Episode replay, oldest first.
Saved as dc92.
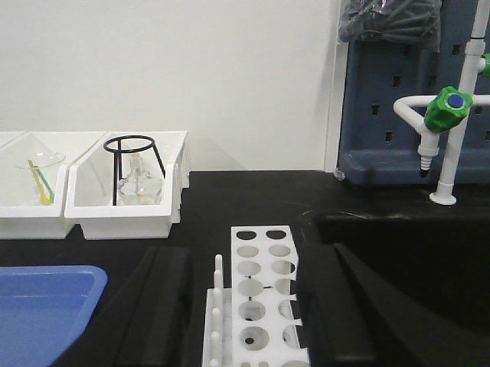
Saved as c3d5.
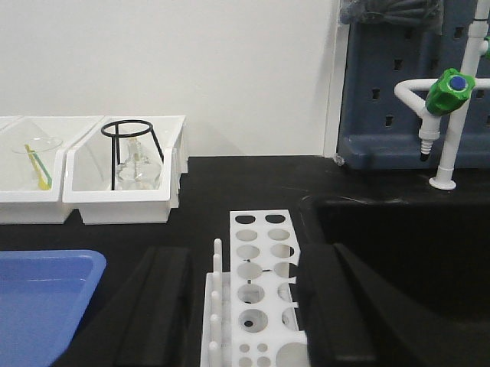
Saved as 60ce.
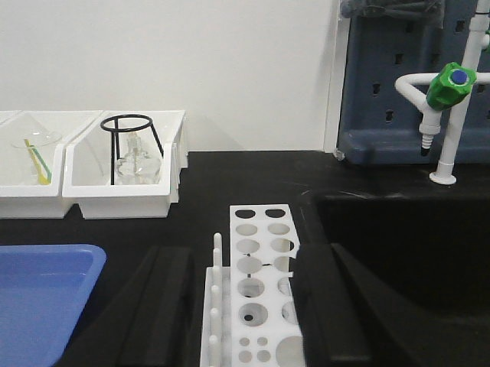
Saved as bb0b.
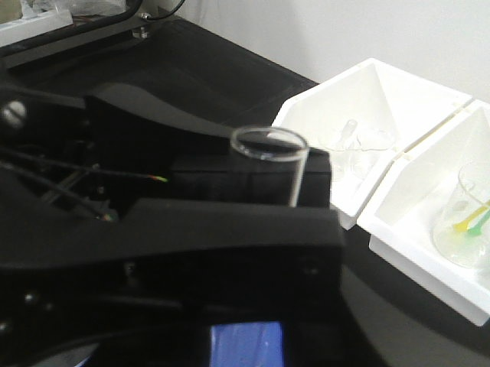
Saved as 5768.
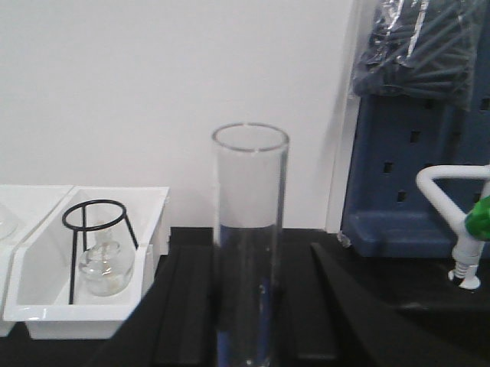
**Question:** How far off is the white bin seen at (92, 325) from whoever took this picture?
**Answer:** 46.1 centimeters

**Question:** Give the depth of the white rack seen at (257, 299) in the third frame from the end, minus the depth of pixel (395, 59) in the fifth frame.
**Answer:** -21.3 centimeters

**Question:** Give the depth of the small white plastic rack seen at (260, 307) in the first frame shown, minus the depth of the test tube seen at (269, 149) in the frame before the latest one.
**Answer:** 22.5 centimeters

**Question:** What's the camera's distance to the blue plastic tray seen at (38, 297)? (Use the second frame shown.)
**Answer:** 45.0 centimeters

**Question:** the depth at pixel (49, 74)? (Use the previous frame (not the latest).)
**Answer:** 77.3 centimeters

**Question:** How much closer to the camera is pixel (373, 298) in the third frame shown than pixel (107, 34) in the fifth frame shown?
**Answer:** 50.7 centimeters

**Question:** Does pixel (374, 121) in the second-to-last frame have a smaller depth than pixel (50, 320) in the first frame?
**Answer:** no

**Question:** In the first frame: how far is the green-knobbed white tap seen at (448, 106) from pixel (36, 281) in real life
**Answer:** 52.7 centimeters

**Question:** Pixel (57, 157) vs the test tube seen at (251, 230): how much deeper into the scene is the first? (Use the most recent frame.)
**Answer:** 57.3 centimeters

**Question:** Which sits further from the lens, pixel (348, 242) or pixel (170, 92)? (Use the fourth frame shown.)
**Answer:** pixel (170, 92)

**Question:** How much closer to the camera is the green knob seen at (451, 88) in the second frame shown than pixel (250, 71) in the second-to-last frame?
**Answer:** 36.4 centimeters

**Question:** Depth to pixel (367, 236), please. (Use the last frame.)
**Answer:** 62.6 centimeters

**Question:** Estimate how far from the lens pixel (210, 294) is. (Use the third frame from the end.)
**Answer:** 43.9 centimeters

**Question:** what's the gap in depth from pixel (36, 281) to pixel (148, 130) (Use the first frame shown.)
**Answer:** 33.5 centimeters

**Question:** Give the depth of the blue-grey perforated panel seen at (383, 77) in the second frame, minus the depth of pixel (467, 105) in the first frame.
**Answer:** 29.4 centimeters

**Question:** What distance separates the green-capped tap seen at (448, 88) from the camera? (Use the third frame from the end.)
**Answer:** 42.7 centimeters

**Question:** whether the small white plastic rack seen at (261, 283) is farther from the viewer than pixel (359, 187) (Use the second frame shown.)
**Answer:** no

